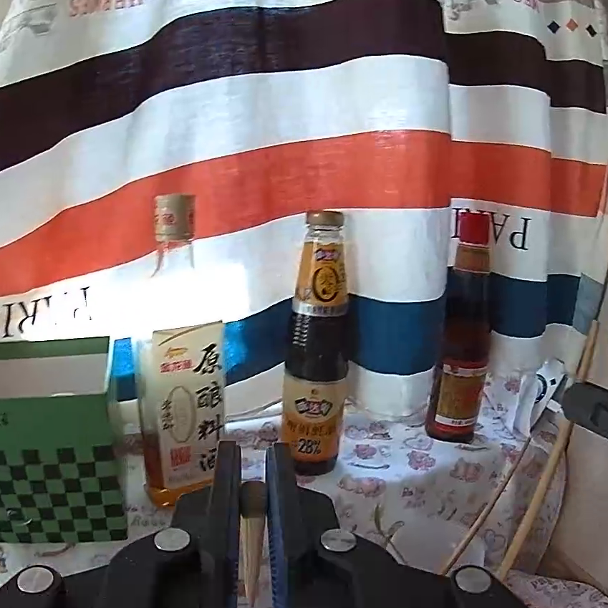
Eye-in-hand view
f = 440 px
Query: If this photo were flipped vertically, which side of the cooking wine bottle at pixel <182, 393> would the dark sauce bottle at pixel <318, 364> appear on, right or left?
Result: Right
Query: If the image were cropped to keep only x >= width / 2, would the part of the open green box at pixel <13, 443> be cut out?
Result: Yes
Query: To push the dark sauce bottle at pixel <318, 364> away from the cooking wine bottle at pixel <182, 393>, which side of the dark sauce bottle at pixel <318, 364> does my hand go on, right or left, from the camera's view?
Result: Left
